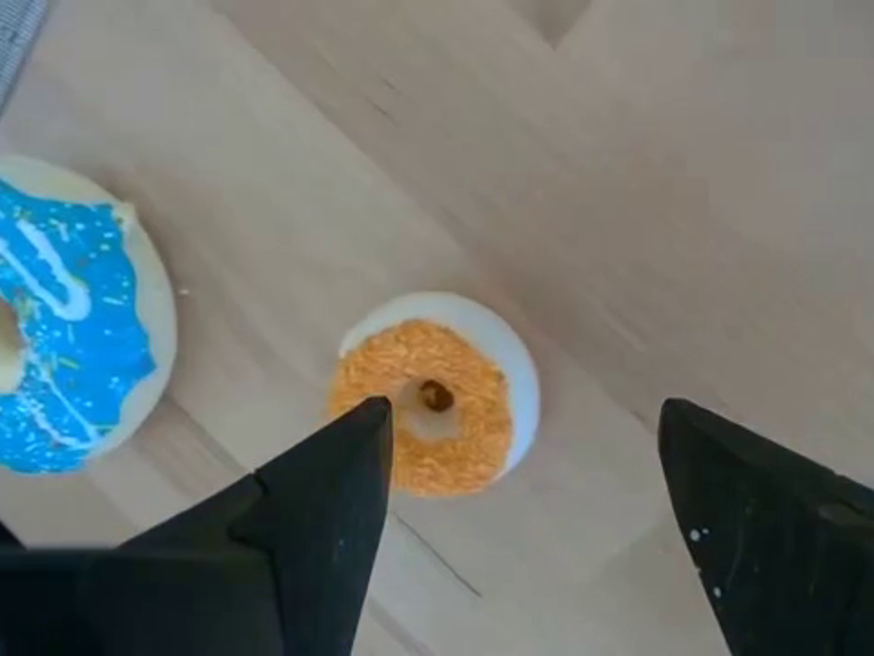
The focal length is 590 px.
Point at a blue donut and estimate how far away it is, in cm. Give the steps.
Position in the image: (19, 312)
Endpoints: (40, 161), (40, 472)
Size in pixels = 472 − 161 = 311 px
True size ≈ 8.2 cm
Depth = focal length × true size ÷ size in pixels = 590 × 8.2 ÷ 311 = 15.6 cm
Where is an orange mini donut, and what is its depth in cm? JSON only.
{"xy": [436, 418], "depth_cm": 13.8}
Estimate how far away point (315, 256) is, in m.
0.154
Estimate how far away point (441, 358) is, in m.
0.131
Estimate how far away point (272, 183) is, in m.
0.152
